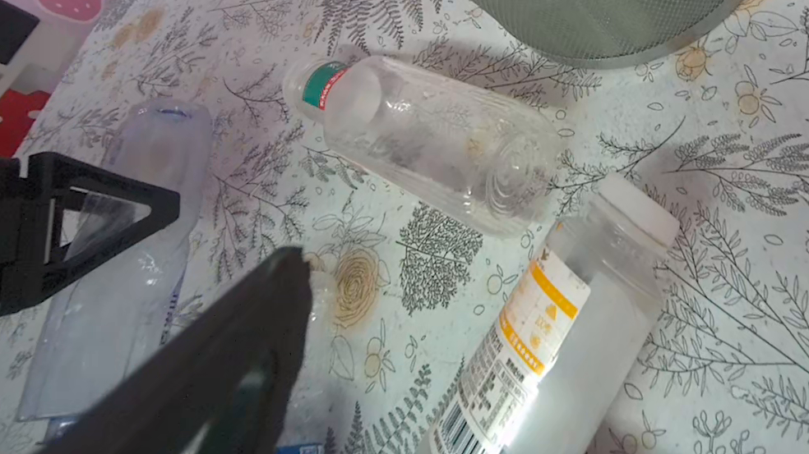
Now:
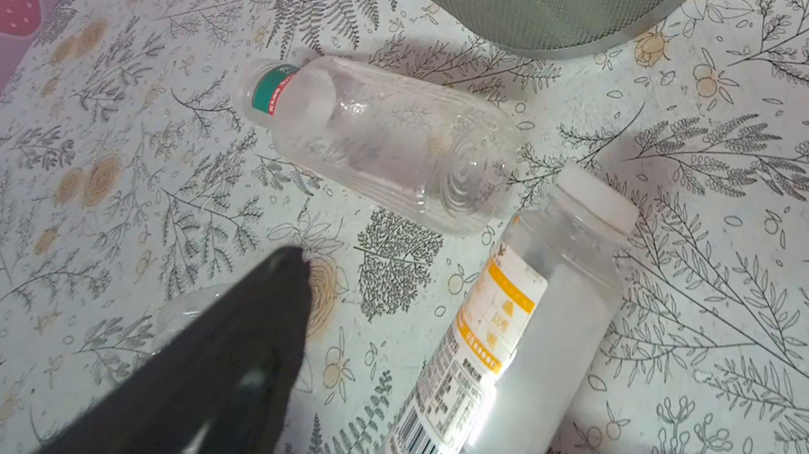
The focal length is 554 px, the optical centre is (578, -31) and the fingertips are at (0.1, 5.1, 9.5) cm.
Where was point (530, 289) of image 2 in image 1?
[573, 294]
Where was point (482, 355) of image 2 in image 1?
[525, 356]
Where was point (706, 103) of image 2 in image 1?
[748, 120]
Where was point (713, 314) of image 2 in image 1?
[751, 332]
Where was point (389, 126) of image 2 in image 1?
[431, 125]
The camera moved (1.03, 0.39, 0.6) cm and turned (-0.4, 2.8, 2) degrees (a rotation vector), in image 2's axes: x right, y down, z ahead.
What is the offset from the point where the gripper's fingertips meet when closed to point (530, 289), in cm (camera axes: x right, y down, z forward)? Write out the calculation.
In image 1: (573, 294)
Lens distortion: small
Without the rotation = (573, 294) rotated by (0.4, -2.8, -2) degrees = (557, 290)
Disparity in x = 557 − 530 = 27 px
Pixels from centre = 557 − 578 = -21 px
Depth = (focal length × move right − pixels from centre × move ahead) / disparity = (554 × 1.03 − (-21) × 0.6) / 27 = (570.62 − (-12.6)) / 27 = 583.22 / 27 = 21.6 cm
Right of the camera ≈ -1.9 cm
Down from the camera ≈ 11.7 cm
Offset = (right, down, depth) − fingertips = (-1.9, 11.7, 21.6) − (0.1, 5.1, 9.5) = (-2.0, 6.6, 12.1) cm
Between the fingers? no
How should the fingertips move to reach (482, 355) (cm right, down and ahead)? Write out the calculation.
In image 1: (525, 356)
Lens distortion: small
Without the rotation = (525, 356) rotated by (0.4, -2.8, -2) degrees = (511, 354)
Disparity in x = 511 − 482 = 29 px
Pixels from centre = 511 − 578 = -67 px
Depth = (focal length × move right − pixels from centre × move ahead) / disparity = (554 × 1.03 − (-67) × 0.6) / 29 = (570.62 − (-40.2)) / 29 = 610.82 / 29 = 21.1 cm
Right of the camera ≈ -3.7 cm
Down from the camera ≈ 13.8 cm
Offset = (right, down, depth) − fingertips = (-3.7, 13.8, 21.1) − (0.1, 5.1, 9.5) = (-3.8, 8.7, 11.6) cm
Between the fingers? no
